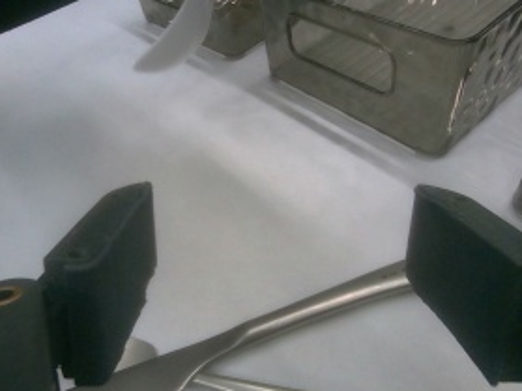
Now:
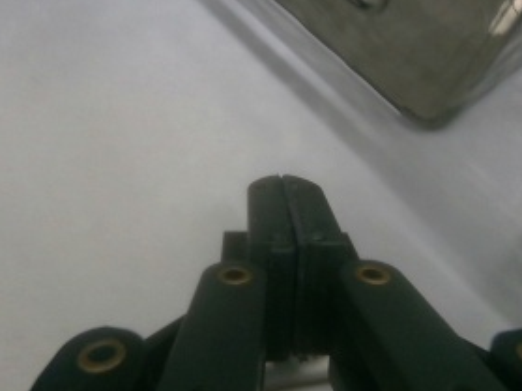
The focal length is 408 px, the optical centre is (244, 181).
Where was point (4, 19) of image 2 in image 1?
[157, 132]
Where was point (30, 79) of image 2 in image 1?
[180, 161]
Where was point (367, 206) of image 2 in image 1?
[406, 202]
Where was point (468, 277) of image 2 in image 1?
hidden
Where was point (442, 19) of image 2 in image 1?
[424, 89]
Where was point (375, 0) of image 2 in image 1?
[387, 88]
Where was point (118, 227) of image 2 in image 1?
[253, 231]
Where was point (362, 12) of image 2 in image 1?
[381, 96]
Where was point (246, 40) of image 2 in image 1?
[311, 126]
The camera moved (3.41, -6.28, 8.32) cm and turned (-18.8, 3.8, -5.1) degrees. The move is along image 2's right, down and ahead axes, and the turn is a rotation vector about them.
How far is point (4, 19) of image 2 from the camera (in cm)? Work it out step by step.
Same point in image 1: (157, 132)
Lens distortion: small
Corrected for the turn = (157, 132) rotated by (18.8, -3.8, 5.1) degrees = (129, -27)
Parallax in x = 129 - 4 = 125 px
Pixels from centre = 129 - 244 = -115 px
Depth = (focal length · move right - pixels from centre · move ahead) / parallax = (408 · 3.41 - (-115) · 8.32) / 125 = (1391.28 - (-956.8)) / 125 = 2348.08 / 125 = 18.8 cm
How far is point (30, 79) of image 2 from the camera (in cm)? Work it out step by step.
Same point in image 1: (180, 161)
Lens distortion: small
Corrected for the turn = (180, 161) rotated by (18.8, -3.8, 5.1) degrees = (154, 11)
Parallax in x = 154 - 30 = 124 px
Pixels from centre = 154 - 244 = -90 px
Depth = (focal length · move right - pixels from centre · move ahead) / parallax = (408 · 3.41 - (-90) · 8.32) / 124 = (1391.28 - (-748.8)) / 124 = 2140.08 / 124 = 17.3 cm
